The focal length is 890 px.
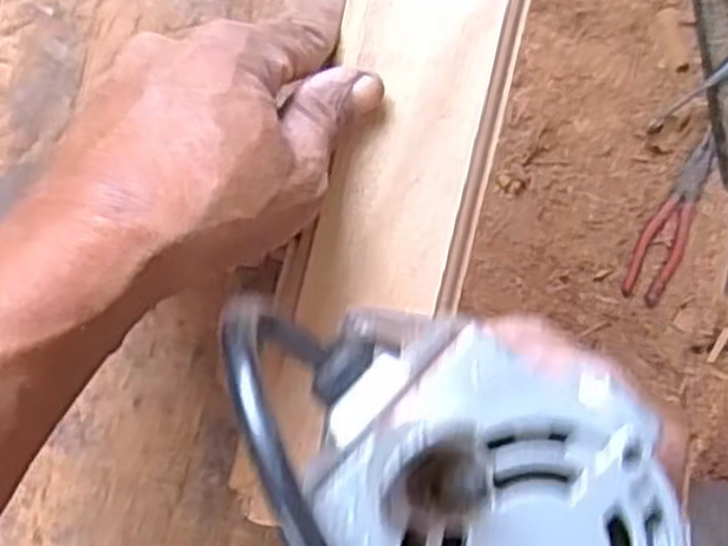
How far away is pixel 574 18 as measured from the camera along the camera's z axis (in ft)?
3.112

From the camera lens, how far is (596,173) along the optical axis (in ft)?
3.181

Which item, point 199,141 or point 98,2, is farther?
point 98,2

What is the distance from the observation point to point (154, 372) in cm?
37.8

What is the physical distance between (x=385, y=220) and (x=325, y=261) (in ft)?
0.092

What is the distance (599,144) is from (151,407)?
71.3 cm

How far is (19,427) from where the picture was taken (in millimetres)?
255

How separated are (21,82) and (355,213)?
0.494ft

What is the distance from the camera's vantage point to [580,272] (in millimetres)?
978

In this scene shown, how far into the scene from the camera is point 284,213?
0.297 m

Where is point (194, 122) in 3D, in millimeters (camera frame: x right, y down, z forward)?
(-50, -46, 284)

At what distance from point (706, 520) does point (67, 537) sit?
0.777 meters

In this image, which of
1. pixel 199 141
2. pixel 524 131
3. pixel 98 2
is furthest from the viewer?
pixel 524 131

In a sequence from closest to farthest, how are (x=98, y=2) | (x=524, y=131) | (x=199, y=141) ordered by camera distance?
(x=199, y=141), (x=98, y=2), (x=524, y=131)

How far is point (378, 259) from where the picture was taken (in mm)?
345

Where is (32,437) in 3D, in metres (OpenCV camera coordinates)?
(-0.093, 0.048, 0.268)

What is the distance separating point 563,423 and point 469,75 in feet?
0.658

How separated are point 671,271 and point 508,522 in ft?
2.830

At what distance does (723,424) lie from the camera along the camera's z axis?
38.04 inches

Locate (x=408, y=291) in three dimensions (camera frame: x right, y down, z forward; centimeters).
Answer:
(1.9, 0.7, 34.3)

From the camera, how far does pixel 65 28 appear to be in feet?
1.265
